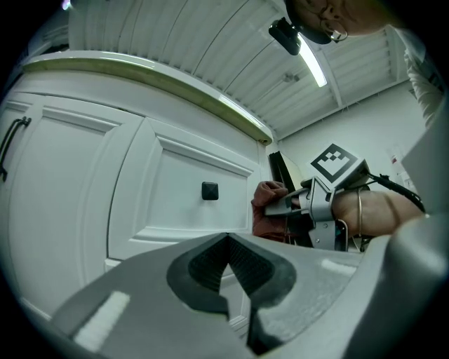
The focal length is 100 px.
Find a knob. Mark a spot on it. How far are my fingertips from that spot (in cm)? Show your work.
Where the fingertips would meet: pixel (232, 227), depth ≈ 11.0 cm
Knob: pixel (209, 189), depth ≈ 17.4 cm
Forward = object depth - fingertip depth = 17.4 - 11.0 = 6.4 cm
Right of the fingertips ≈ -3.4 cm
Down from the fingertips ≈ -3.6 cm
Distance = √(forward² + right² + down²) = √(6.4² + (-3.4)² + (-3.6)²) = 8.1 cm
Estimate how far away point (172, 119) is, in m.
0.178
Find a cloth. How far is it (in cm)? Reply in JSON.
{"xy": [264, 225], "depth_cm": 19.1}
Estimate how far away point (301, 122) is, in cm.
218.7
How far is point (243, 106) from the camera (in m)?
2.115
